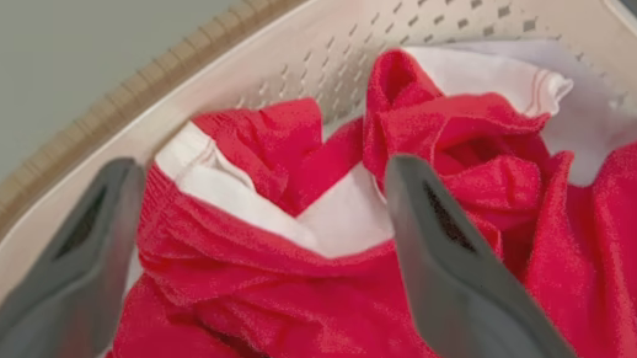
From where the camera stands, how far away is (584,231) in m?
0.249

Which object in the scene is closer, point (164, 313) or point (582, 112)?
point (164, 313)

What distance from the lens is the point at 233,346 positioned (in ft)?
0.805

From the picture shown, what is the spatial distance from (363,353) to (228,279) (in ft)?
0.188

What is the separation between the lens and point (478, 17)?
10.83 inches

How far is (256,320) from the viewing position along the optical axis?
0.765 feet

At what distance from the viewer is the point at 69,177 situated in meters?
0.184

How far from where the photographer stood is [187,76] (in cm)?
20.4

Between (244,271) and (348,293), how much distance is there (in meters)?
0.041

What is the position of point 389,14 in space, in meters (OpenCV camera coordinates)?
(0.032, -0.074, 0.269)

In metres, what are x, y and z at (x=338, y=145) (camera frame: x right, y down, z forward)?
(0.008, -0.014, 0.261)

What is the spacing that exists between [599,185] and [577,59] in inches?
2.22

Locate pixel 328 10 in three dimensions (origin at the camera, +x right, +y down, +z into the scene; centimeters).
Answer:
(0.4, -6.8, 23.9)

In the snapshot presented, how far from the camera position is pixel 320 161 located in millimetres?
257

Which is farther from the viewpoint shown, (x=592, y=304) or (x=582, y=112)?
(x=582, y=112)

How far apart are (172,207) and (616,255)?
0.543 feet

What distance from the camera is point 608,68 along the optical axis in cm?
26.1

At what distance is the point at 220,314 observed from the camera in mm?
237

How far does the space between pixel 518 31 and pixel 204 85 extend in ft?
0.482
